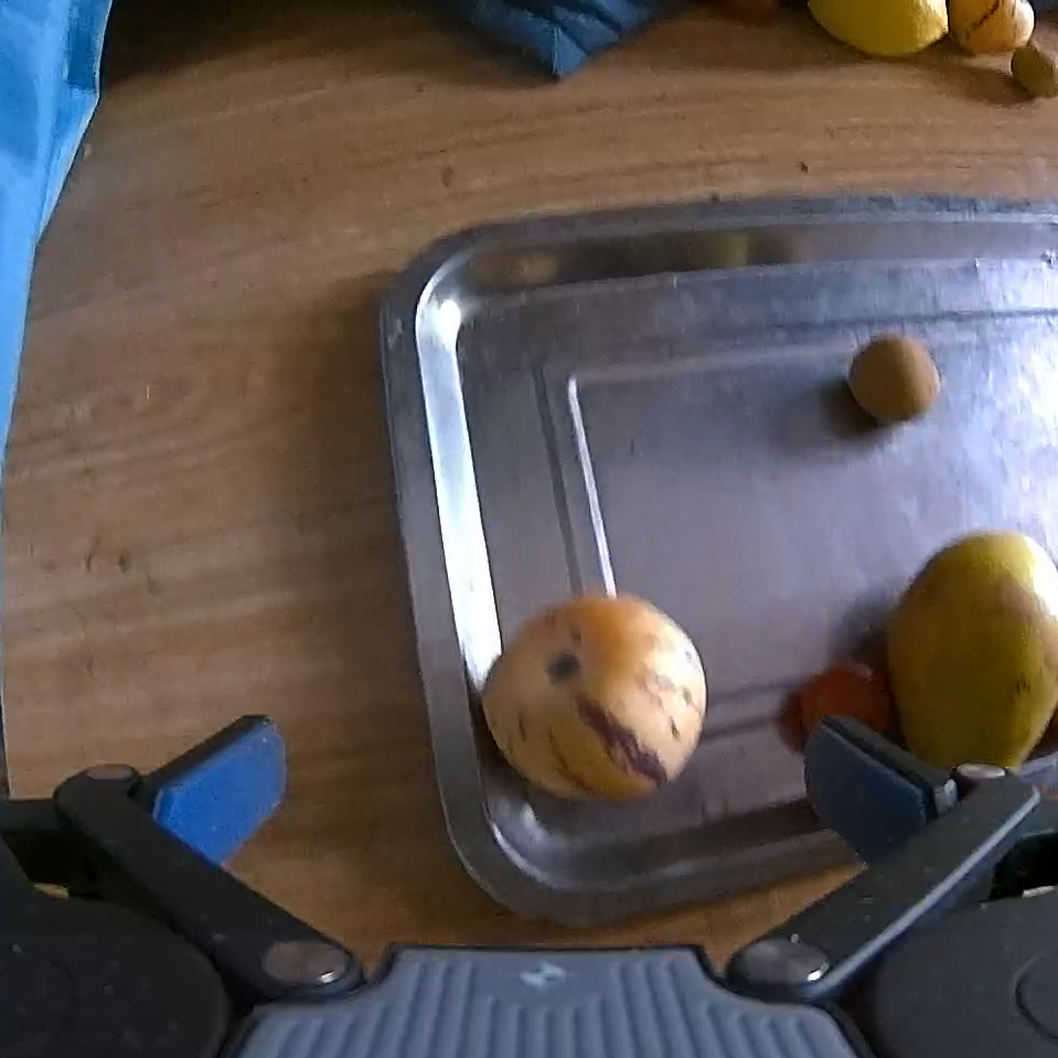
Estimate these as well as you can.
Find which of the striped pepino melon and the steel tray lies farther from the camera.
steel tray
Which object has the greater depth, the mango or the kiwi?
kiwi
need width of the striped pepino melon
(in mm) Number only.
52
